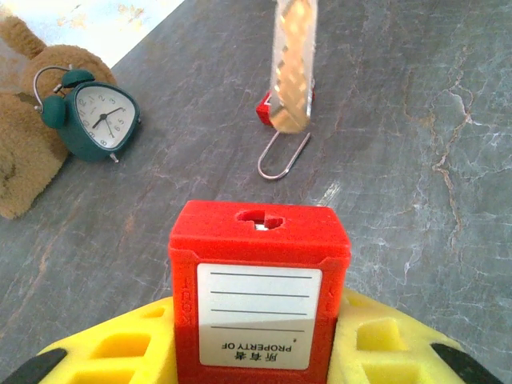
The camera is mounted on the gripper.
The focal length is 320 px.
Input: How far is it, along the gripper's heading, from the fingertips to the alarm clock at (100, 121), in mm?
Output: The alarm clock at (100, 121): 292 mm.
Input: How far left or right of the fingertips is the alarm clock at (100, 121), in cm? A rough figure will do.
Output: Close to 18 cm left.
